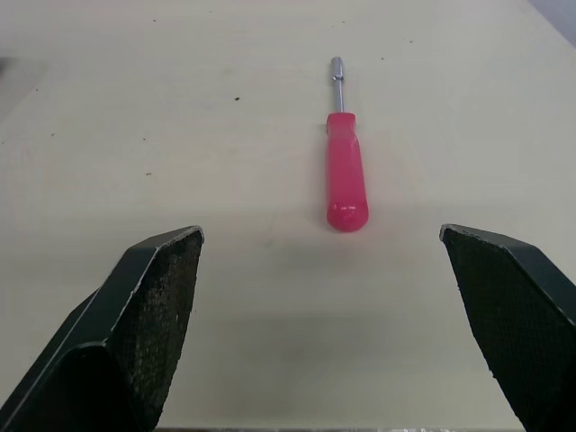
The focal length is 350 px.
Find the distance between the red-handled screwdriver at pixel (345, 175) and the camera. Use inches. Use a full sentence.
The camera's distance to the red-handled screwdriver at pixel (345, 175) comes out to 7.3 inches.
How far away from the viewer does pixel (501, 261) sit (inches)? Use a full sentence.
From the viewpoint of this photo, pixel (501, 261) is 2.9 inches away.
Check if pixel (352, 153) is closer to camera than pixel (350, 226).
no
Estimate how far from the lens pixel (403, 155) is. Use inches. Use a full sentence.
The z-distance from the camera to pixel (403, 155) is 8.0 inches.
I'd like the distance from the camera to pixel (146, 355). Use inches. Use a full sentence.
Along the camera's viewing axis, pixel (146, 355) is 2.5 inches out.
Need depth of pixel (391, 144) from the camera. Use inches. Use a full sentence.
Pixel (391, 144) sits 8.3 inches from the camera.
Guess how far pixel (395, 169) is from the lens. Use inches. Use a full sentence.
The camera's distance to pixel (395, 169) comes out to 7.7 inches.
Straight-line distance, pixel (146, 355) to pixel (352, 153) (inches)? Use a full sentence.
The real-world distance between pixel (146, 355) and pixel (352, 153) is approximately 6.3 inches.
